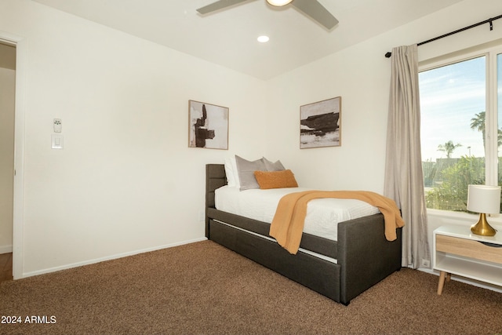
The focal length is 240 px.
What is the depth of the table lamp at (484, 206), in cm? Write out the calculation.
Edges: (485, 185), (481, 236)
Actual span ≈ 38.5 cm
Apparent span = √((485 - 481)² + (236 - 185)²) = 51 px
Distance = focal length · actual span / apparent span = 240 · 38.5 / 51 = 181.2 cm
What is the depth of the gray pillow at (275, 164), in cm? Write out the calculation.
Edges: (263, 163), (285, 168)
Actual span ≈ 32.3 cm
Apparent span = √((285 - 263)² + (168 - 163)²) = 23 px
Distance = focal length · actual span / apparent span = 240 · 32.3 / 23 = 337.0 cm
